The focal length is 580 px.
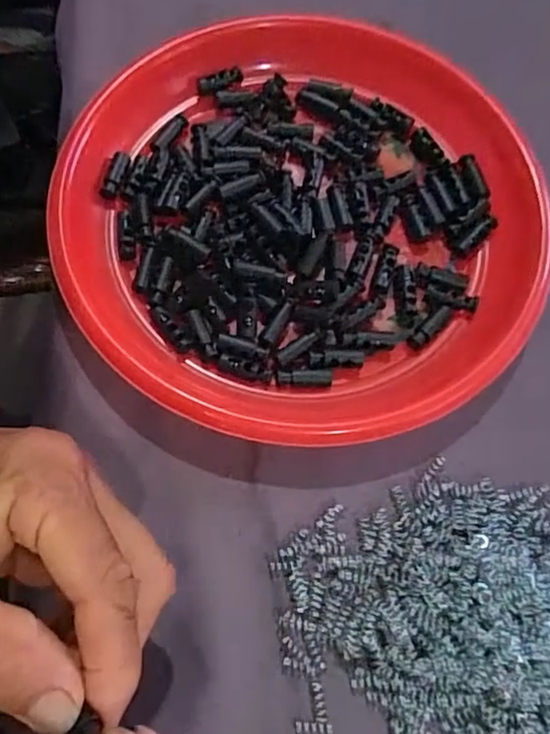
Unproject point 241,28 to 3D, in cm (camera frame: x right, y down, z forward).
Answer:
(-2.0, -17.8, 31.5)

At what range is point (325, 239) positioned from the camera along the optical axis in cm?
28.3

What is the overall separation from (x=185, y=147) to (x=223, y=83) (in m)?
0.046

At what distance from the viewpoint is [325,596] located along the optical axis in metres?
0.234

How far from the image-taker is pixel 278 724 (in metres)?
0.217

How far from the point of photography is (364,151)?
310 mm

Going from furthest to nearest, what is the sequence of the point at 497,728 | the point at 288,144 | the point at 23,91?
the point at 23,91 > the point at 288,144 > the point at 497,728

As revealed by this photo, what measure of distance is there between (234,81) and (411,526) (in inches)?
9.69

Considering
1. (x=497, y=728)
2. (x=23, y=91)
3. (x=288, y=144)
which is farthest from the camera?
(x=23, y=91)

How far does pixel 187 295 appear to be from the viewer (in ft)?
0.885

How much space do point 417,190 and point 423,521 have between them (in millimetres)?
164

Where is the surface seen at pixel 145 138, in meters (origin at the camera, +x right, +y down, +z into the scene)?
(-0.070, -0.118, 0.303)

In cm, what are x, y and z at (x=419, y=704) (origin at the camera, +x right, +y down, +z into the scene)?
(5.3, 12.8, 22.1)

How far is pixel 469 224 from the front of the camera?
0.298 metres

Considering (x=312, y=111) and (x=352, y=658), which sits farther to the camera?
(x=312, y=111)

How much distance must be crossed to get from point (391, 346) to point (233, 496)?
0.100 metres

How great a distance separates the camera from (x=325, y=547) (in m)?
0.242

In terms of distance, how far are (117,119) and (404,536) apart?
0.793 feet

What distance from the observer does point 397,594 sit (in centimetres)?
23.5

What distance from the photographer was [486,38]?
590 mm

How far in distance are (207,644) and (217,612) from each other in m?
0.013

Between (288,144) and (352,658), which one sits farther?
(288,144)
